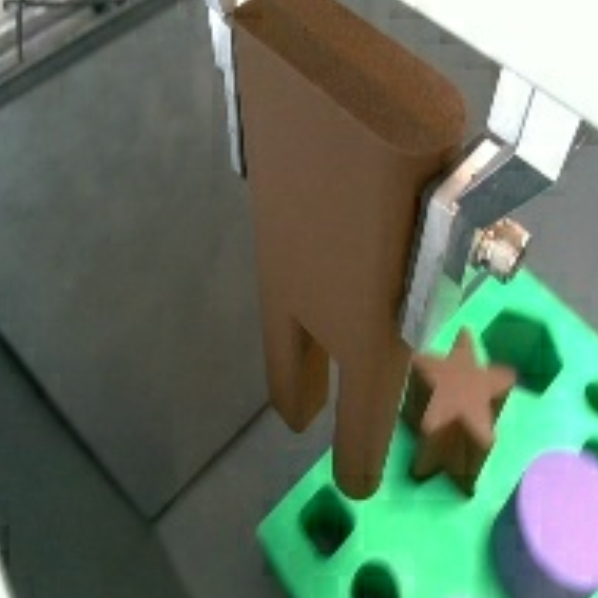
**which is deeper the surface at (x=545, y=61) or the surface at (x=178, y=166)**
The surface at (x=178, y=166) is the more distant one.

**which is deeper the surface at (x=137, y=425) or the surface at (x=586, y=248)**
The surface at (x=586, y=248) is the more distant one.

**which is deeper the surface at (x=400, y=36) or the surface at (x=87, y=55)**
The surface at (x=400, y=36) is the more distant one.

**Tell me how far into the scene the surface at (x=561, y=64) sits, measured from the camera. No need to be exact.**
Somewhere near 71 millimetres.

